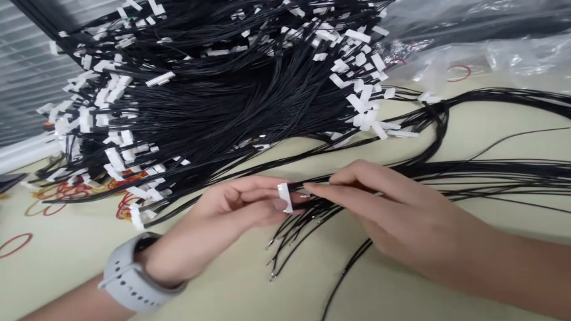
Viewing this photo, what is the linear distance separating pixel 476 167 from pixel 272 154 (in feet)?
0.688

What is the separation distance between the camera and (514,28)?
1.131ft

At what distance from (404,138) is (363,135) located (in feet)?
0.155

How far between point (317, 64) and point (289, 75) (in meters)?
0.042

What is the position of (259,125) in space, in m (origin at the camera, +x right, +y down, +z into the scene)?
(-0.036, -0.064, 0.276)

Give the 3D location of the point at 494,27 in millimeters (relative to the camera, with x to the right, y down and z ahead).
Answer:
(339, -289, 343)

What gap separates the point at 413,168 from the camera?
0.737 feet

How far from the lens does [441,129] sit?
0.882ft

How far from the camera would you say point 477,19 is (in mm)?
350

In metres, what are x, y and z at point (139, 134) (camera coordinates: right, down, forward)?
(-0.177, -0.041, 0.234)

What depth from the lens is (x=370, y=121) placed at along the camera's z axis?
0.250 m

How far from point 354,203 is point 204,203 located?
11.5 centimetres

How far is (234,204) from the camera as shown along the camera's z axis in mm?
194

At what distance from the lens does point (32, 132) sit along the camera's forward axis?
19.81 inches

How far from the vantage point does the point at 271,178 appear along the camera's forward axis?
0.192 meters

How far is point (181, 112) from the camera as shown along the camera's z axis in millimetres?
237

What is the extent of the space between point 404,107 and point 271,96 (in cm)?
19.8
